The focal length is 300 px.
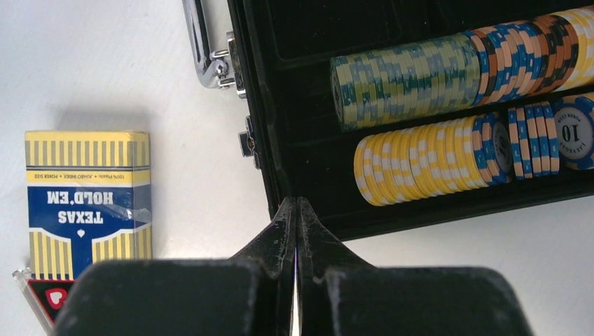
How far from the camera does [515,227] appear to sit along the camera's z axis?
0.192 meters

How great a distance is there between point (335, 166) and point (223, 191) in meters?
0.078

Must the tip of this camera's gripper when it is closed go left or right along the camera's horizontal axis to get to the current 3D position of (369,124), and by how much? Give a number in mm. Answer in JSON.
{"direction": "right", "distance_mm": 36}

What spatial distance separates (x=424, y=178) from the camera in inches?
6.06

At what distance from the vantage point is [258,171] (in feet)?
0.640

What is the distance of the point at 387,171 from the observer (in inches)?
6.09

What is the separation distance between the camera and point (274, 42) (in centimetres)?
15.8

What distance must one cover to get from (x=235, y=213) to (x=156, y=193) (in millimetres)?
54

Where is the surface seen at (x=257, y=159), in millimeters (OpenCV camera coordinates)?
(-22, -5, 154)

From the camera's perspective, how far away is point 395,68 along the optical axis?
0.142m

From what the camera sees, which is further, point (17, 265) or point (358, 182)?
point (17, 265)

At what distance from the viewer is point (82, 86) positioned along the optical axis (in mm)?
196

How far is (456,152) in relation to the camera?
151 millimetres

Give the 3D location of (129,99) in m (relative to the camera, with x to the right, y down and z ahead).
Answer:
(-0.111, -0.045, 0.195)

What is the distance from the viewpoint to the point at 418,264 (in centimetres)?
19.6

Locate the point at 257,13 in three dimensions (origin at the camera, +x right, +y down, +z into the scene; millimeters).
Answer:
(-22, -79, 154)

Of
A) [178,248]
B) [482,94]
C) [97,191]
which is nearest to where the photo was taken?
[482,94]

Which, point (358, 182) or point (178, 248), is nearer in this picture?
point (358, 182)

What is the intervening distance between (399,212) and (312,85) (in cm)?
8.3

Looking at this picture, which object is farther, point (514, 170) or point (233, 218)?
point (233, 218)

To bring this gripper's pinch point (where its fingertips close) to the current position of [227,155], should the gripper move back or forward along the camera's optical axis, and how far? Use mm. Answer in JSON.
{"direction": "forward", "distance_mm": 46}

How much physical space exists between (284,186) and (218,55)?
79 millimetres

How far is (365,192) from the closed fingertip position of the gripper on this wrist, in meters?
0.037

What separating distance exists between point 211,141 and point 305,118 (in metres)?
0.069

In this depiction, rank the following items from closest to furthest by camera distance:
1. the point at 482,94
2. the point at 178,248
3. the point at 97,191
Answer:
the point at 482,94
the point at 97,191
the point at 178,248

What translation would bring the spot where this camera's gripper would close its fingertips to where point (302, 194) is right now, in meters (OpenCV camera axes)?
(0.003, -0.003, 0.014)
